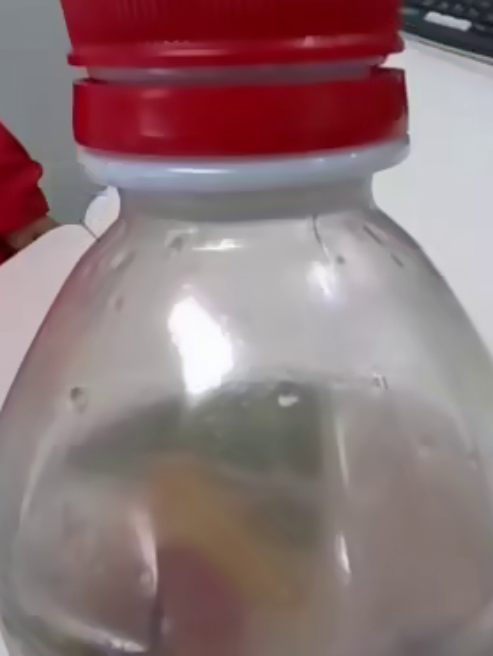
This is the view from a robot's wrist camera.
the point at x=22, y=248 behind the point at x=27, y=308 (depth) (metres): 0.119
the point at x=477, y=149 vs the point at x=9, y=46 farther: point at x=9, y=46
the point at x=433, y=15 distance to camera (metres): 0.836
